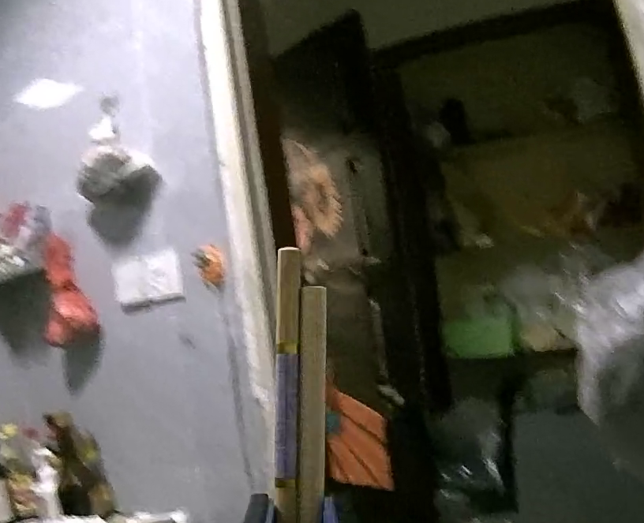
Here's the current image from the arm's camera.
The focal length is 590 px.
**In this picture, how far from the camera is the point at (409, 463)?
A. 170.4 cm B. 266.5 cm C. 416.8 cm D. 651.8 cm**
A

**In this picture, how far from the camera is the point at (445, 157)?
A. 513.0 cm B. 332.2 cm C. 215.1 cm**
C

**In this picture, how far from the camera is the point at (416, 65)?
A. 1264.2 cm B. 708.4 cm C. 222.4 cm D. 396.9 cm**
C

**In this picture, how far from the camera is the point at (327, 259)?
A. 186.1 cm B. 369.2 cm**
A

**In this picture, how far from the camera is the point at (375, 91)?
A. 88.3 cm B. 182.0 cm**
B

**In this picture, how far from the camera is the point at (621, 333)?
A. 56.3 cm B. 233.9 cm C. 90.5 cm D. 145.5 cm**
A

